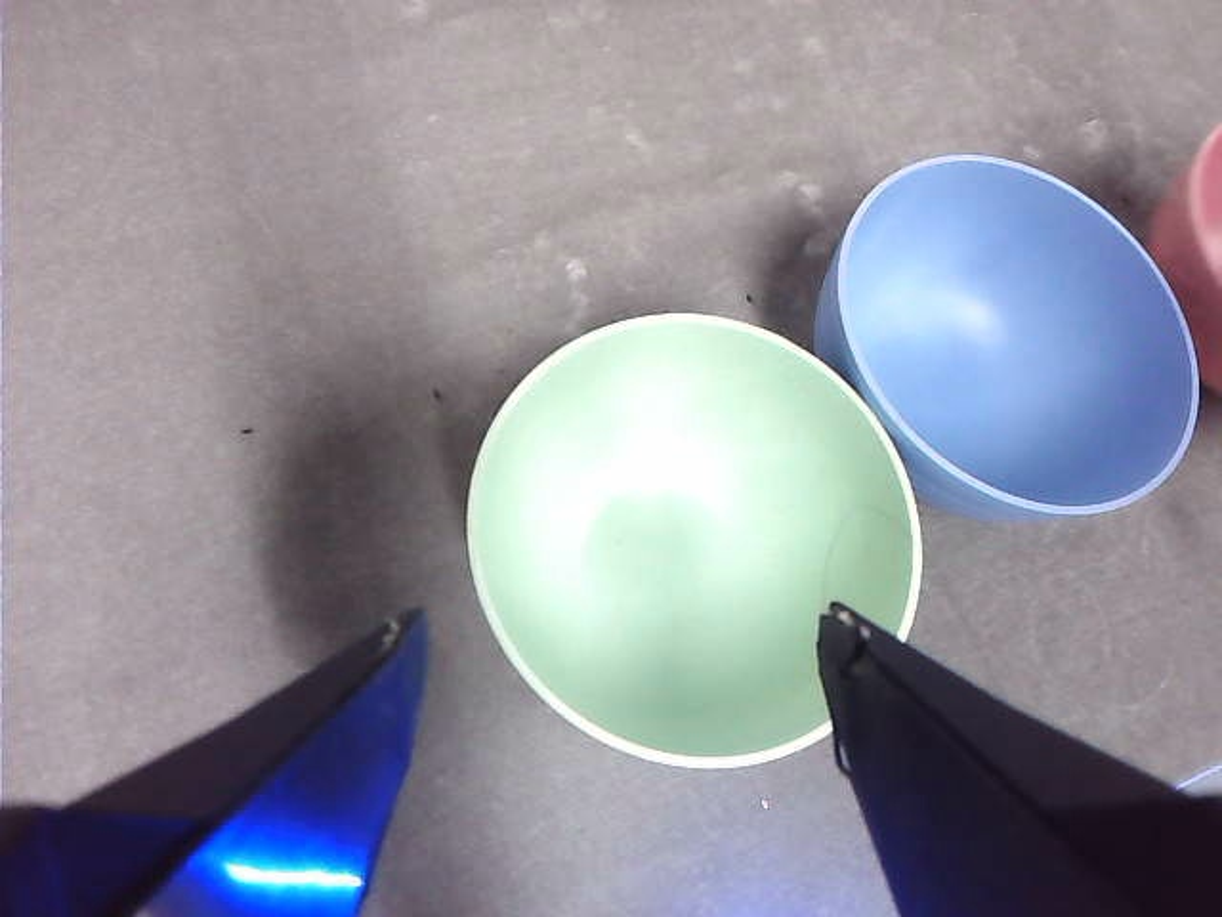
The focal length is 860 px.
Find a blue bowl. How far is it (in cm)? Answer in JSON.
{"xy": [1007, 329], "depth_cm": 39.2}
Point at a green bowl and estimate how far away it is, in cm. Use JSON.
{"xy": [684, 486], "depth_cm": 35.5}
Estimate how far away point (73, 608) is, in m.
0.32
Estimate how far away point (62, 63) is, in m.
0.39
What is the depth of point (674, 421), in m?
0.35
